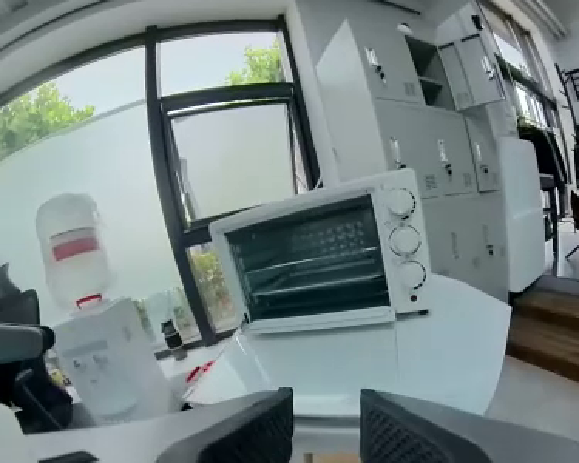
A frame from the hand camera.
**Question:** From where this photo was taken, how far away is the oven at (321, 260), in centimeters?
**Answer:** 45.7 centimeters, roughly.

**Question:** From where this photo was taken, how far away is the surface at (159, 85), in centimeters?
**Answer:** 137.6 centimeters, roughly.

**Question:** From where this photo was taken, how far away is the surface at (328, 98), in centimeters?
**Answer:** 121.4 centimeters, roughly.

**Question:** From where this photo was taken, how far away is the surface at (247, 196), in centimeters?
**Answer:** 160.2 centimeters, roughly.

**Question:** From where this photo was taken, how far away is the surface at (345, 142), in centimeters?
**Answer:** 114.9 centimeters, roughly.

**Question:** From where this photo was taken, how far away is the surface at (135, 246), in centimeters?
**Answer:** 135.4 centimeters, roughly.

